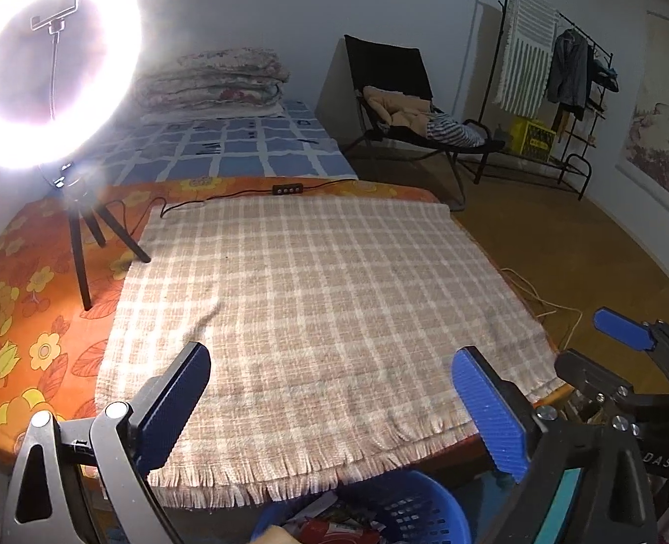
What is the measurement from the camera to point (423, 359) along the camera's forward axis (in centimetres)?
36.8

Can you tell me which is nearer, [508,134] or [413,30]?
[413,30]

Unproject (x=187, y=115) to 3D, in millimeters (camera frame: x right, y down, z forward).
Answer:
(-645, -683, 1104)

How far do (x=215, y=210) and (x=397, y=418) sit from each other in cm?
46.8

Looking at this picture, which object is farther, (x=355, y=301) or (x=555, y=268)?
(x=555, y=268)

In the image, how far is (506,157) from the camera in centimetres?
215.1

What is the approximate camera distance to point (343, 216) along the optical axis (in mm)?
592

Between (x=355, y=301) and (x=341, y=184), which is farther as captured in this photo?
(x=341, y=184)

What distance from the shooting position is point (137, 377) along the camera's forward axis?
27.9cm

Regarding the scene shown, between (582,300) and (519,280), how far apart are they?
1.305 ft

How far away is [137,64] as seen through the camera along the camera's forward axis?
1.16 m

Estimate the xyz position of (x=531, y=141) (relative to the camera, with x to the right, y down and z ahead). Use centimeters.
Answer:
(141.1, -91.5, 169.8)

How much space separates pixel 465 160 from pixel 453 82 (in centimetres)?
60.0

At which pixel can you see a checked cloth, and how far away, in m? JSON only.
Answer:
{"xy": [322, 295], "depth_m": 0.428}

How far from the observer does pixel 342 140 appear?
1.88 m

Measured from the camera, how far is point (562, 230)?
151.8 cm

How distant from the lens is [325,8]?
50.83 inches

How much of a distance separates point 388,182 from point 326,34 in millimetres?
998
